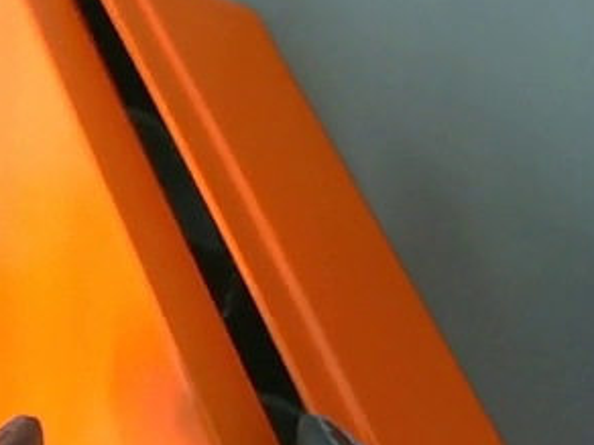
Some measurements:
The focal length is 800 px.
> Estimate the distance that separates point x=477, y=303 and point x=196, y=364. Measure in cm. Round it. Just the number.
8
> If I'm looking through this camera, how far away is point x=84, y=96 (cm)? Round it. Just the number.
18
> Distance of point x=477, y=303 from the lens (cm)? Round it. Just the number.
20
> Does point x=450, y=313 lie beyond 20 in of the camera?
no
